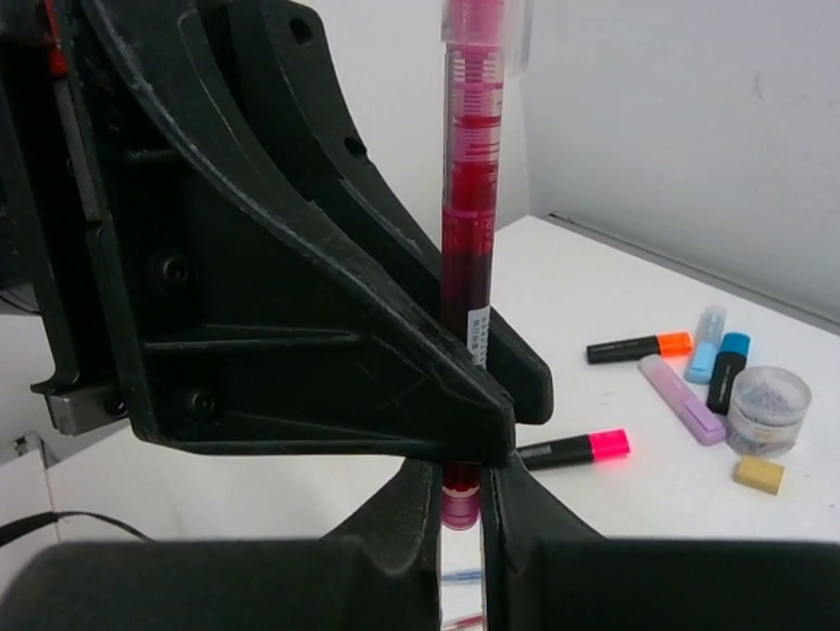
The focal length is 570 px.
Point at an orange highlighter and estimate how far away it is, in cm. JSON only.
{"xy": [669, 345], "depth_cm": 58.5}
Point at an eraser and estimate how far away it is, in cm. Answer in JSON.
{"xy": [756, 473], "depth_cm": 45.4}
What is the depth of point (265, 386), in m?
0.124
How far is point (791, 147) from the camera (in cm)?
60.9
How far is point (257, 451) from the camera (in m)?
0.126
